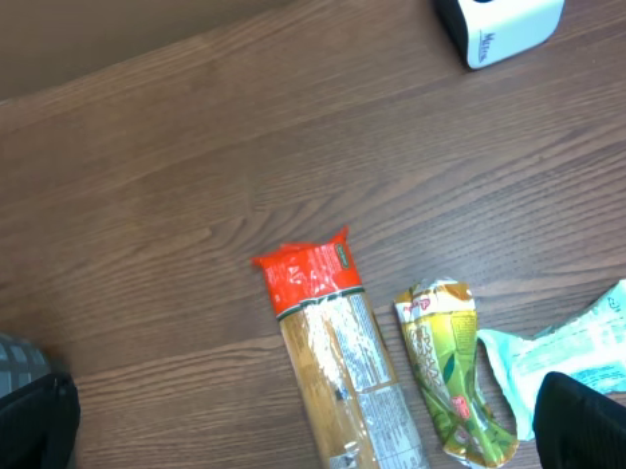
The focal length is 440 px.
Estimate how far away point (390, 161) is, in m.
0.43
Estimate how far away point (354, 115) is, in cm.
45.7
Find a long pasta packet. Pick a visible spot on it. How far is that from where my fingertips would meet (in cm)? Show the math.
Where the fingertips would meet: pixel (295, 396), depth ≈ 9.5 cm
Long pasta packet: pixel (361, 422), depth ≈ 33.5 cm
Ahead = object depth - fingertip depth = 33.5 - 9.5 = 24.0 cm
Right of the fingertips ≈ 4.8 cm
Down from the fingertips ≈ 10.5 cm
Straight-line distance = √(ahead² + right² + down²) = √(24.0² + 4.8² + 10.5²) = 26.6 cm
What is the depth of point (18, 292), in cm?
49.1
